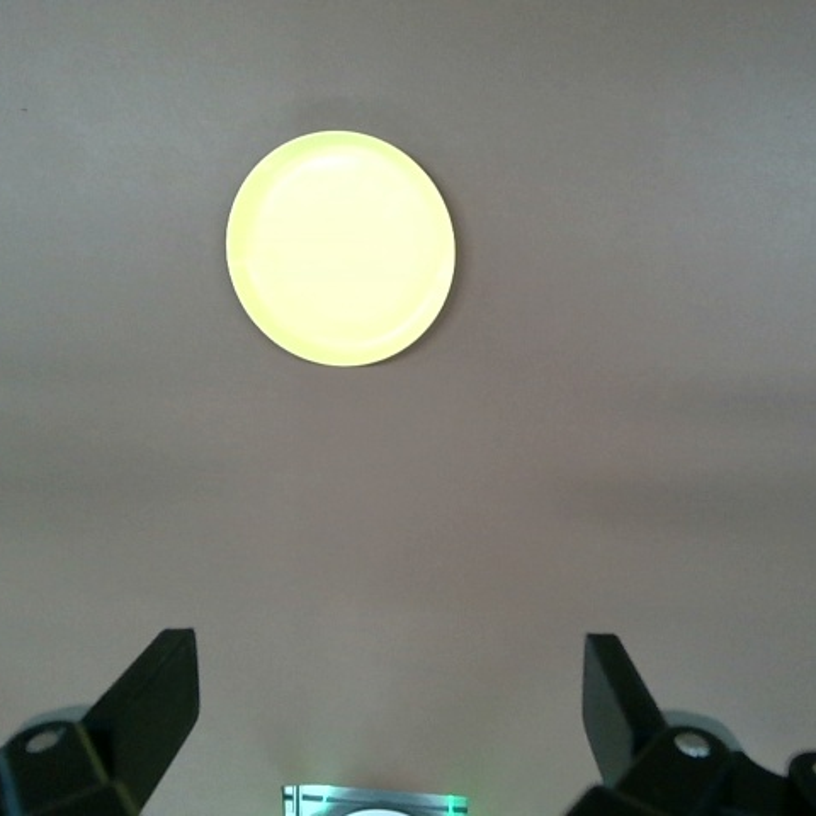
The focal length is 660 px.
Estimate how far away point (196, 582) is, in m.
0.63
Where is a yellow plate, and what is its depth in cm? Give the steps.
Location: (339, 249)
Opposite edges: (257, 165), (424, 332)
Size in pixels = √((424 - 257)² + (332 - 165)²) = 236 px
Real size ≈ 18.6 cm
Distance = focal length × real size / size in pixels = 660 × 18.6 / 236 = 52.0 cm
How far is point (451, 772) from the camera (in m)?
0.67
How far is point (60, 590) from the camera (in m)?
0.64
